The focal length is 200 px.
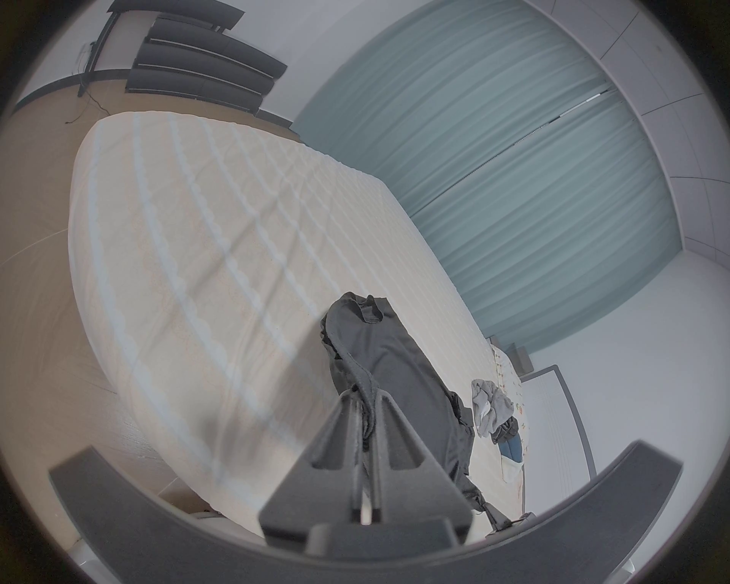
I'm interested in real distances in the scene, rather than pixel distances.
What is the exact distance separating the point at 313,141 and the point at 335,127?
0.885 ft

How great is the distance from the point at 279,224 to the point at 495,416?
0.855 m

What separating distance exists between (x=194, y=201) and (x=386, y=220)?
71.2 centimetres

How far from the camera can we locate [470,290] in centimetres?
155.1

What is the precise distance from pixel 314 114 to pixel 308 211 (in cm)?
200.7

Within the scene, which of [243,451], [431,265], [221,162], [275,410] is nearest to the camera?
[243,451]

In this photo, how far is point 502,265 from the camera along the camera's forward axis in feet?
4.512

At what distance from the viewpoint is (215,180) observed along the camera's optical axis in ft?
0.814

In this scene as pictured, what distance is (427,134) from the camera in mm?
1248

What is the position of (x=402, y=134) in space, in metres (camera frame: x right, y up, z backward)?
(0.307, 1.277, -1.322)

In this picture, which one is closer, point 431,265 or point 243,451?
point 243,451

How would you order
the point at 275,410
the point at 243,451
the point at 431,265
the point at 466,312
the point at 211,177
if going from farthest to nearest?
the point at 466,312, the point at 431,265, the point at 211,177, the point at 275,410, the point at 243,451

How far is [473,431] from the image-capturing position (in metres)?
0.467

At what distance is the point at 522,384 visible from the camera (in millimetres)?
1276

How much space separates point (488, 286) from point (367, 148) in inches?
61.42

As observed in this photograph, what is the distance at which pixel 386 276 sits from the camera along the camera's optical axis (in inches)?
21.18

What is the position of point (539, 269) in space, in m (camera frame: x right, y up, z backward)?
(1.405, 0.180, -1.253)

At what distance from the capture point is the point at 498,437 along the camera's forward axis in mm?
587

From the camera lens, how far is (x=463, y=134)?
3.754 ft

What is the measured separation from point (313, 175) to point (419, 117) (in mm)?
1390

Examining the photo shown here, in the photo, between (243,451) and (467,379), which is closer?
(243,451)

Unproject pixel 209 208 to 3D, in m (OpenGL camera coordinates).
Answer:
(-0.222, 0.119, -0.225)

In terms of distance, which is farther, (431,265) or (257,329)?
(431,265)
